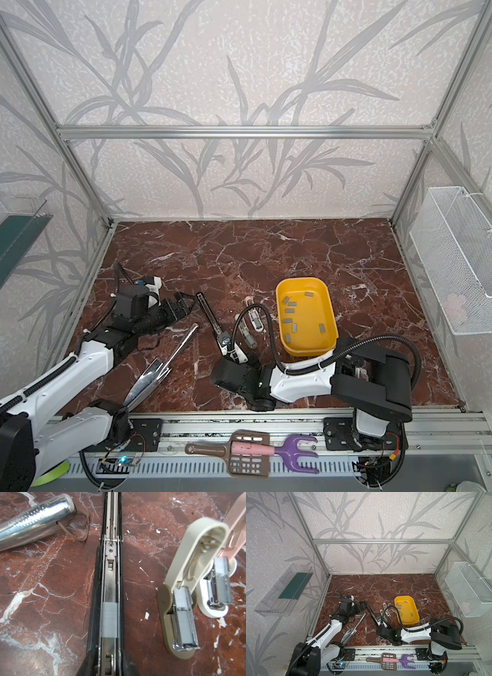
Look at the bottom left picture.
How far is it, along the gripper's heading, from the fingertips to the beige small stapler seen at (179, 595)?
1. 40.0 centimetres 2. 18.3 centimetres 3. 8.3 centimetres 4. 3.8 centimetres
4
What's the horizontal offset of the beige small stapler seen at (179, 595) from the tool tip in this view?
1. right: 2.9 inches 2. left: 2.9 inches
1
